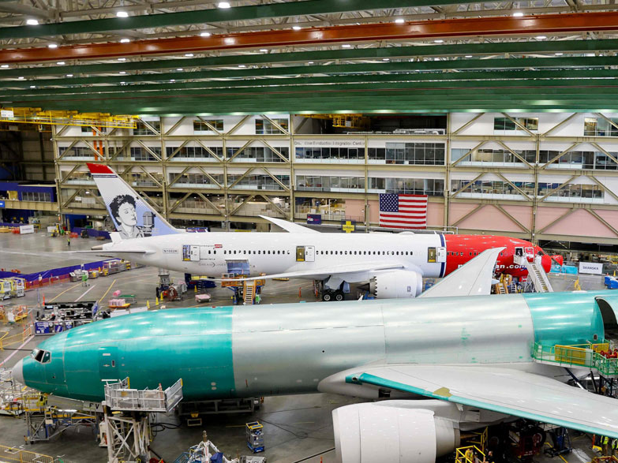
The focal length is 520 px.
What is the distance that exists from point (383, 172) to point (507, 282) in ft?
84.6

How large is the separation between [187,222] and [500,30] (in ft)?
195

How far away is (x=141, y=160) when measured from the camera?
233ft

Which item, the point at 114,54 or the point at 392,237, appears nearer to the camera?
the point at 114,54

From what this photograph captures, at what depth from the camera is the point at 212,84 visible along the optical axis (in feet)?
121

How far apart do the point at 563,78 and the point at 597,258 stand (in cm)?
2835

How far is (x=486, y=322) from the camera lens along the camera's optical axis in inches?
751

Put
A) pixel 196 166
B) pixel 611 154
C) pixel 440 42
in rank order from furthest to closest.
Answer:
pixel 196 166 > pixel 611 154 > pixel 440 42

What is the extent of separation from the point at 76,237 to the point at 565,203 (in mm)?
60458

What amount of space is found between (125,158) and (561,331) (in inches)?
2549

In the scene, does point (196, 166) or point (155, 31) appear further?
point (196, 166)

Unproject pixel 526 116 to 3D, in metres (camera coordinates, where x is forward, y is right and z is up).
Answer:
(51.74, 22.06, 11.67)

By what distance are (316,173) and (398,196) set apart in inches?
426

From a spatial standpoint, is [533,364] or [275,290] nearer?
[533,364]

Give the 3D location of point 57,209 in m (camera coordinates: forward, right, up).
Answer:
(76.22, -36.77, 3.23)

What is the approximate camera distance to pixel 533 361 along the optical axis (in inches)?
746

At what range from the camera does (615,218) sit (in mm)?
50058

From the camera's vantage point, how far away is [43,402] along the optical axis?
20.2 metres

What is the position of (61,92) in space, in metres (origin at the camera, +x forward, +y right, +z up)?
(40.19, -19.03, 10.71)

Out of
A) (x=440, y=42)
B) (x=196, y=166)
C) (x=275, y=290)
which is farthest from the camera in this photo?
(x=196, y=166)

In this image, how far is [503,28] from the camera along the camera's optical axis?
1963 cm

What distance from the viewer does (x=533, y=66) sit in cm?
2701

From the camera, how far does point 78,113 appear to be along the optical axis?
54900 mm
